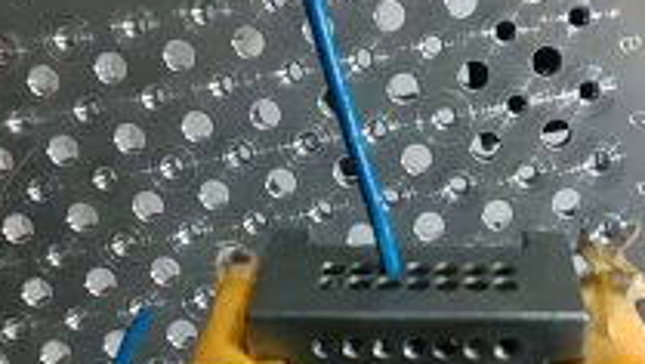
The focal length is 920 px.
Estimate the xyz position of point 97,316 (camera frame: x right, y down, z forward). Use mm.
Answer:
(-69, 41, 289)

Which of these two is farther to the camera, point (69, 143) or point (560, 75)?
point (69, 143)

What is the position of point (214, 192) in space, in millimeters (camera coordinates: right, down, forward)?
(-32, 3, 276)

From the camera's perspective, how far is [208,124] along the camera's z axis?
10.73 inches

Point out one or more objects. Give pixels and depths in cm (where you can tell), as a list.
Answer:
- black rectangular connector [418,310]: 11.8 cm
- thin blue cable [341,78]

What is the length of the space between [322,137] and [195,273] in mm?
57

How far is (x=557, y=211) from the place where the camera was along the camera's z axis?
26.2cm

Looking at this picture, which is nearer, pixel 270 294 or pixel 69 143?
pixel 270 294

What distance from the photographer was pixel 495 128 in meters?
0.260

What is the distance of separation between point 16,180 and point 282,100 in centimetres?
8.3

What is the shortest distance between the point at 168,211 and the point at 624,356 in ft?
0.608

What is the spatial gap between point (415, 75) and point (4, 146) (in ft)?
0.400

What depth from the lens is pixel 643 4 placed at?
248 mm

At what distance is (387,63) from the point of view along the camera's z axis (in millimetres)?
261

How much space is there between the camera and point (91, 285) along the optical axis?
0.943ft

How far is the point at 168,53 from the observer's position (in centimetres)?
27.0

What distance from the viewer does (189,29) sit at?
0.268 meters

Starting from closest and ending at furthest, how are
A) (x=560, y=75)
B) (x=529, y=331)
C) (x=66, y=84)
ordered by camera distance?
(x=529, y=331)
(x=560, y=75)
(x=66, y=84)
